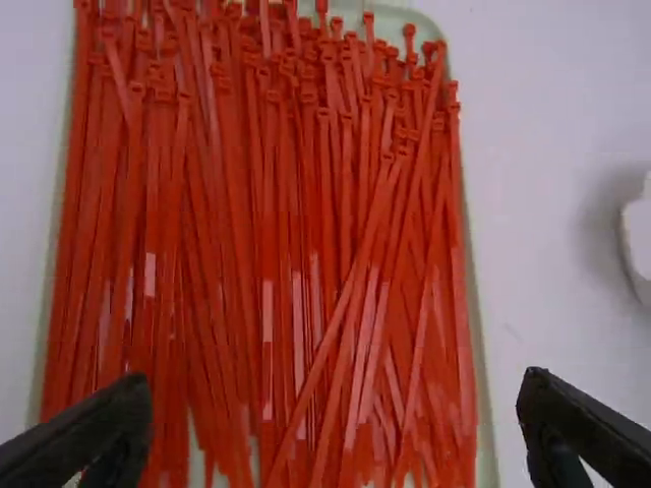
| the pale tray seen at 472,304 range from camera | 282 mm |
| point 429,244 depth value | 272 mm |
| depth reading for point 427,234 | 276 mm |
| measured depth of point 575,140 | 347 mm |
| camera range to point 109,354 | 209 mm |
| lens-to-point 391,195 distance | 272 mm |
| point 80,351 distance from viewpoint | 207 mm |
